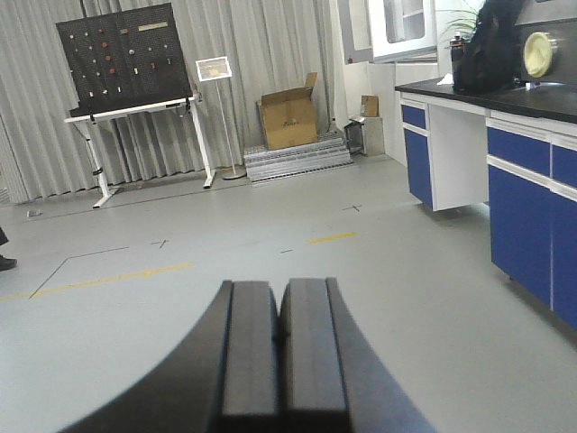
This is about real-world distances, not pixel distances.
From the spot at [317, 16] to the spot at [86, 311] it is 351 cm.
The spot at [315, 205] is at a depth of 315 cm.
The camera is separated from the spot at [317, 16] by 445 cm.
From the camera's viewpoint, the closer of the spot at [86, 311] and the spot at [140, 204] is the spot at [86, 311].
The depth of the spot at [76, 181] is 477 cm.
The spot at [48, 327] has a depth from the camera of 211 cm.
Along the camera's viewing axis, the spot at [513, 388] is 130 cm out.
